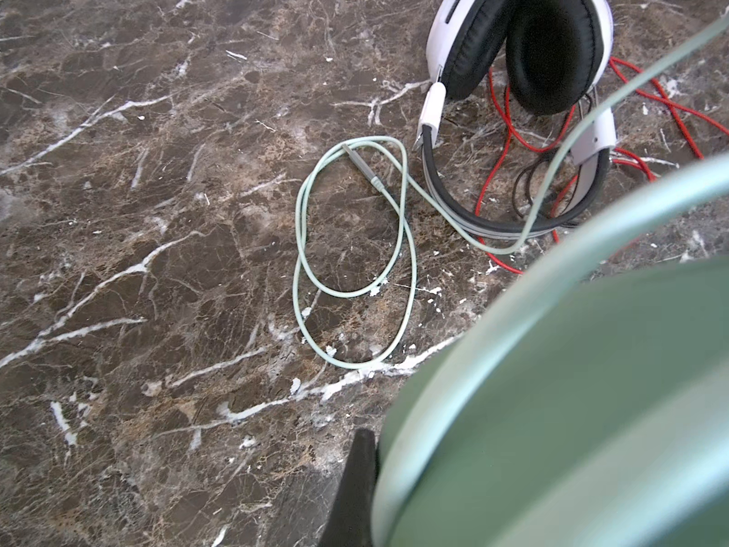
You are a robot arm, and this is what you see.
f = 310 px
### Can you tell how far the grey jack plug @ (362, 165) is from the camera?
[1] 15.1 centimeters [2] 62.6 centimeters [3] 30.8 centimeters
3

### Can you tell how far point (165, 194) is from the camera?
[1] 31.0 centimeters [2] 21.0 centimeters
1

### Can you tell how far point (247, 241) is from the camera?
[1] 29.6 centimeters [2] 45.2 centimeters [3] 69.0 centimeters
1

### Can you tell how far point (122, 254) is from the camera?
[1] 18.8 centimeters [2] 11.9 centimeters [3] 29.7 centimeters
3

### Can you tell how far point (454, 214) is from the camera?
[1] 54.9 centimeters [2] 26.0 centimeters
2

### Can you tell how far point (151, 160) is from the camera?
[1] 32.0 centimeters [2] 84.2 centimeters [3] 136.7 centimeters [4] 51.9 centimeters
1

